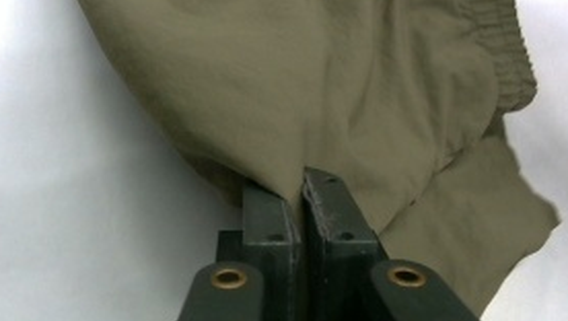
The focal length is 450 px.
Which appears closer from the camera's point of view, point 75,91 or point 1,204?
point 1,204

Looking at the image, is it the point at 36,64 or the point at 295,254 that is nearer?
the point at 295,254

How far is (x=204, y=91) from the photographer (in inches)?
4.65

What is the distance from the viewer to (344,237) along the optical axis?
84 millimetres

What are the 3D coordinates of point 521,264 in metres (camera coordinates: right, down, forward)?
(0.139, 0.061, 0.269)

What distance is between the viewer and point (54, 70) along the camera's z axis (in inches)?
7.71

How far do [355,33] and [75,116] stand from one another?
128 mm

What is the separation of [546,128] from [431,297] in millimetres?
333

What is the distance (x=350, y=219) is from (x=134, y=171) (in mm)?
129

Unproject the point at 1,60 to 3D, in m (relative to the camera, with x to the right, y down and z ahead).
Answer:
(-0.124, -0.044, 0.187)

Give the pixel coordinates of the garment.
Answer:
(311, 42)

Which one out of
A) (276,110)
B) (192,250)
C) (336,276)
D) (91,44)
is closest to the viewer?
(336,276)

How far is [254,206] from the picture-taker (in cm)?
9.5

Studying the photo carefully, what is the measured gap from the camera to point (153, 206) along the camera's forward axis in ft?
0.616

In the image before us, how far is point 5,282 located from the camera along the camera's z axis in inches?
5.93

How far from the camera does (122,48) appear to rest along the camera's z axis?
121mm

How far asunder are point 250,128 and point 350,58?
91 millimetres

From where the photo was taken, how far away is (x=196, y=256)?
0.186 meters
